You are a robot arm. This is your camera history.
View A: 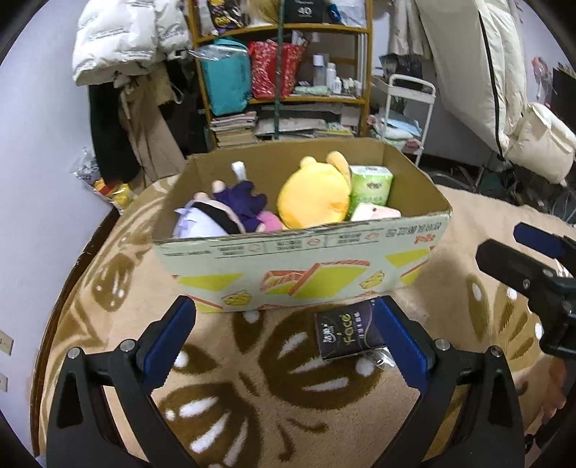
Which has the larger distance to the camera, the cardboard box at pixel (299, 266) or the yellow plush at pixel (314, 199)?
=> the yellow plush
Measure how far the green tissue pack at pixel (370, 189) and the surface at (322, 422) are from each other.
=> 25.6 cm
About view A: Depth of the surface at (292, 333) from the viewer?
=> 20.6 cm
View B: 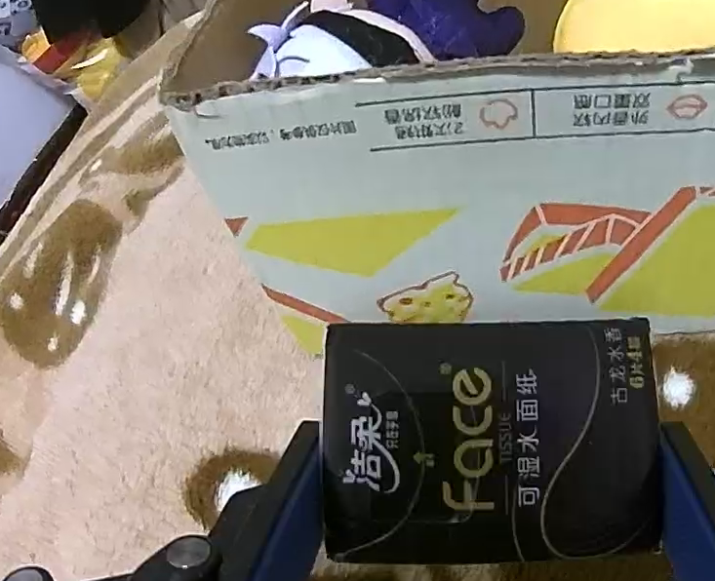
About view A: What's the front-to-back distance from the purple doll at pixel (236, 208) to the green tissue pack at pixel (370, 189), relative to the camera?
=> 3.8 cm
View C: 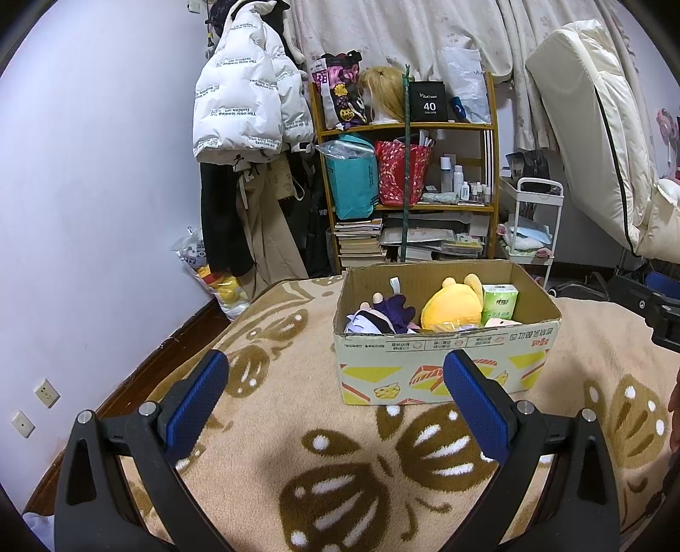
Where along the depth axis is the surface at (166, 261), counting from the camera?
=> 96.2 cm
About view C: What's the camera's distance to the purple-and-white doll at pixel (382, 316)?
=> 28.9 cm
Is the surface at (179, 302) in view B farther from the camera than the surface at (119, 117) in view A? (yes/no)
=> no
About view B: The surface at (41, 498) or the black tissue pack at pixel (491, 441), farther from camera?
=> the surface at (41, 498)
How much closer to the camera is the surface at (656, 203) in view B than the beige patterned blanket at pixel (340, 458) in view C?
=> 9.3 cm
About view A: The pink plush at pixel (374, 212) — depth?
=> 22.1 cm
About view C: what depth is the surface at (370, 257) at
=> 111.1 cm
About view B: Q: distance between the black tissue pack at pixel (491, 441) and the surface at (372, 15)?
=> 13.4 cm
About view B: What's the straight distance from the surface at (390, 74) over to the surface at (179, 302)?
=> 17.0 cm
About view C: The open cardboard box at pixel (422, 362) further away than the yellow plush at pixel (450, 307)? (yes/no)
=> no
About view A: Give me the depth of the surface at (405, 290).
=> 22.7 cm
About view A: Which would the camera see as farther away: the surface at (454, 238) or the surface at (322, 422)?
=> the surface at (454, 238)
